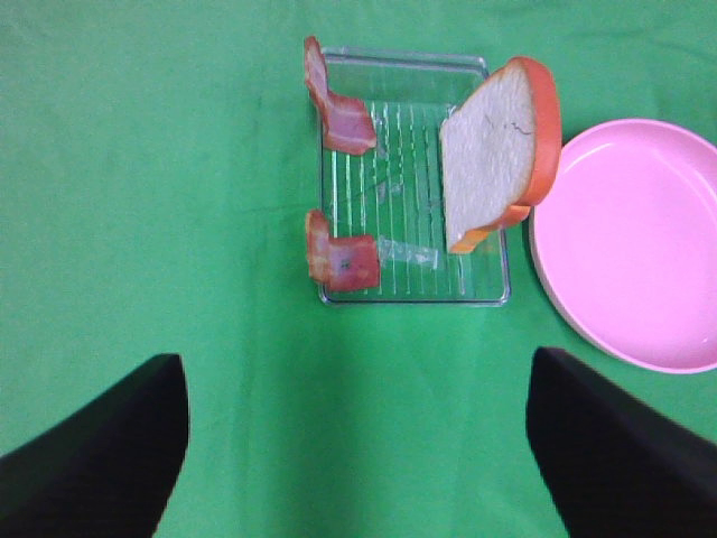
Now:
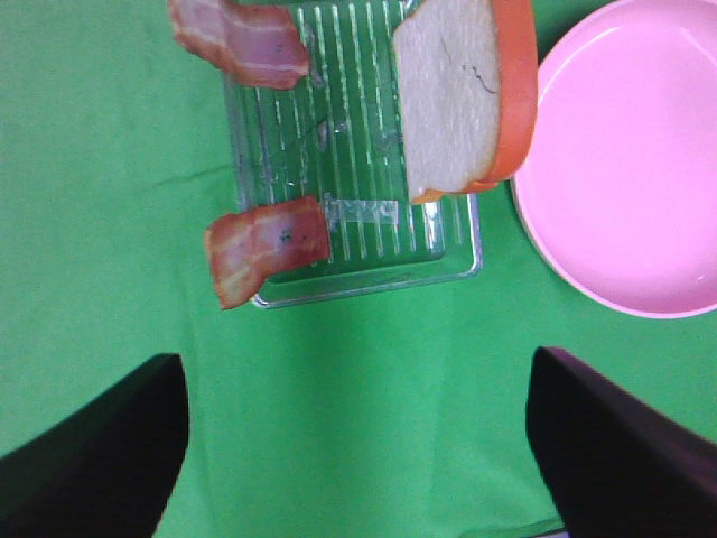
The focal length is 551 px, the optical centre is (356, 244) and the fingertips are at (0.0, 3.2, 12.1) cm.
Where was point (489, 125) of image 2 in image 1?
[525, 157]
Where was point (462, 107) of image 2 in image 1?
[502, 154]
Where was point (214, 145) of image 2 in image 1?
[294, 189]
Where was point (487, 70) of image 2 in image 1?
[525, 120]
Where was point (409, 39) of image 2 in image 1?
[456, 126]
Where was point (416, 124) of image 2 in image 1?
[458, 186]
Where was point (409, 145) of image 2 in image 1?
[450, 205]
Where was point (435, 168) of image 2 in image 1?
[475, 211]
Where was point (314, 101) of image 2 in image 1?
[377, 167]
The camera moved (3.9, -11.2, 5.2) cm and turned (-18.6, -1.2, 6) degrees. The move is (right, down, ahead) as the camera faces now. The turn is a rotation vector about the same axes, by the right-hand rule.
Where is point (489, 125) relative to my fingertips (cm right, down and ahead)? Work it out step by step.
Match in image 1: (525, 157)
Lens distortion: small
Corrected for the turn = (525, 157) rotated by (18.6, 1.2, -6) degrees = (538, -66)
Disparity in y = -66 - 125 = -191 px
Pixels from centre = -66 - 244 = -310 px
Depth = (focal length * move down - pixels from centre * move ahead) / disparity = (551 * (-11.2) - (-310) * 5.2) / (-191) = (-6171.2 - (-1612)) / (-191) = -4559.2 / (-191) = 23.9 cm
Right of the camera = (x - centre x) * depth / focal length = (489 - 356) * 23.9 / 551 = 5.8 cm
Down from the camera = (y - centre y) * depth / focal length = (125 - 244) * 23.9 / 551 = -5.2 cm
From the fingertips = (right, down, depth) - fingertips = (5.8, -5.2, 23.9) - (0.0, 3.2, 12.1) = (5.8, -8.4, 11.8) cm
Between the fingers? no
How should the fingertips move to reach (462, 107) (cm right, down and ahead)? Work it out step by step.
Match in image 1: (502, 154)
Lens distortion: small
Corrected for the turn = (502, 154) rotated by (18.6, 1.2, -6) degrees = (511, -67)
Disparity in y = -67 - 107 = -174 px
Pixels from centre = -67 - 244 = -311 px
Depth = (focal length * move down - pixels from centre * move ahead) / disparity = (551 * (-11.2) - (-311) * 5.2) / (-174) = (-6171.2 - (-1617.2)) / (-174) = -4554 / (-174) = 26.2 cm
Right of the camera = (x - centre x) * depth / focal length = (462 - 356) * 26.2 / 551 = 5.0 cm
Down from the camera = (y - centre y) * depth / focal length = (107 - 244) * 26.2 / 551 = -6.5 cm
From the fingertips = (right, down, depth) - fingertips = (5.0, -6.5, 26.2) - (0.0, 3.2, 12.1) = (5.0, -9.7, 14.1) cm
Between the fingers? no
